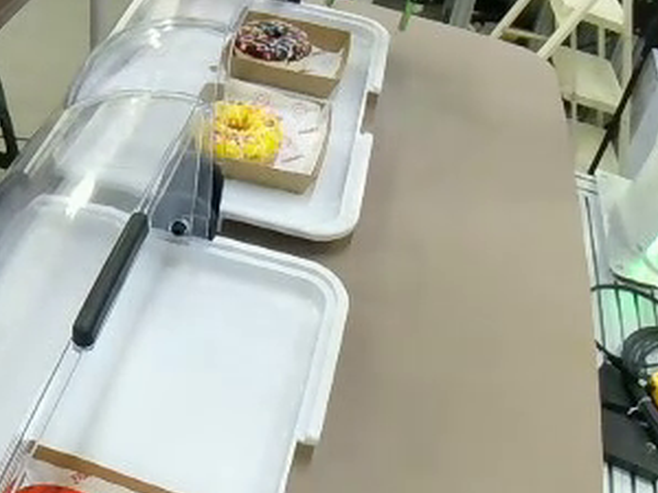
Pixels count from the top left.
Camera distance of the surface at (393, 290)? Roughly 72.6 centimetres.
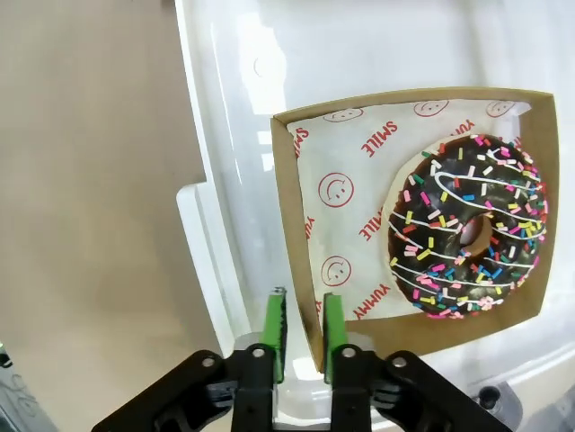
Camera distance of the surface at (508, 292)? Roughly 14.2 centimetres.
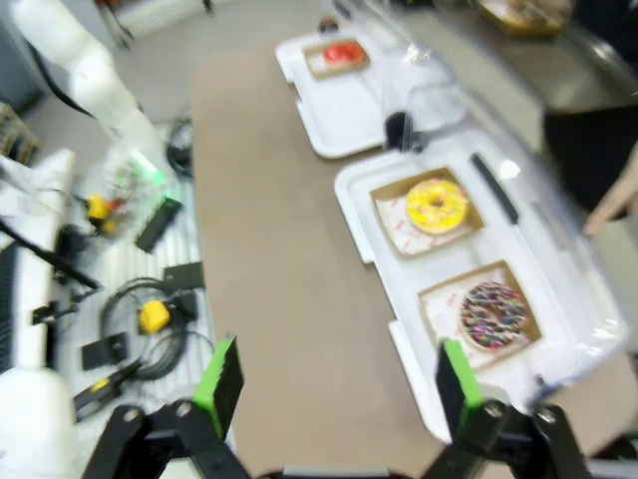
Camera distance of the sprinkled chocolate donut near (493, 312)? Roughly 43.4 centimetres.
